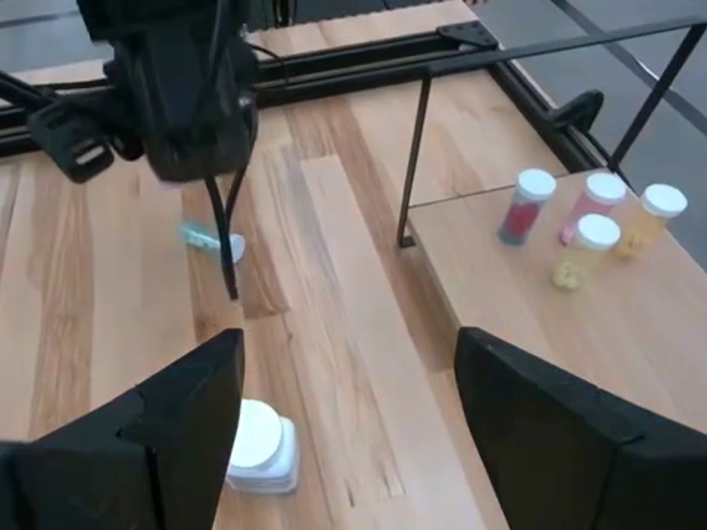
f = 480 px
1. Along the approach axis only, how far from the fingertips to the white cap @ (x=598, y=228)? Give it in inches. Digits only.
8
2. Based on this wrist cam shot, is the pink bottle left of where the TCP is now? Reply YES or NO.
NO.
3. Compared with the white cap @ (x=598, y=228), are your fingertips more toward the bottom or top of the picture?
Bottom.
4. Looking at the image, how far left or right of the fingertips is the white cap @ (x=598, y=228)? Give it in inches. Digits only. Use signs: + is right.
+7
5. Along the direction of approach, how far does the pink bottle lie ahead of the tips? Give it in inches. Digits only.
9
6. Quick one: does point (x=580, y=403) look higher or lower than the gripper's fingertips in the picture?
Lower.
